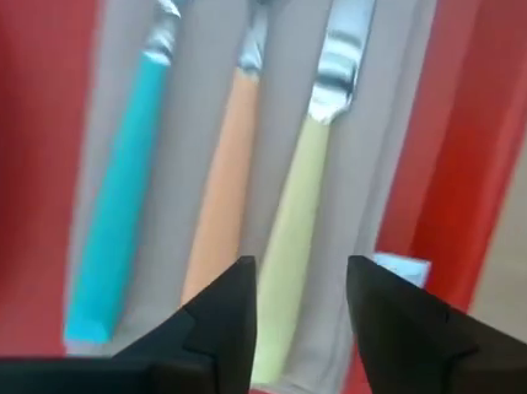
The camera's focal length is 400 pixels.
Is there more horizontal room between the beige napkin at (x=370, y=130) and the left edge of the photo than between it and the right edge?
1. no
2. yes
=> 2. yes
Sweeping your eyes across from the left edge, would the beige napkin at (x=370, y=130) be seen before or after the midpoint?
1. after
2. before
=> 1. after
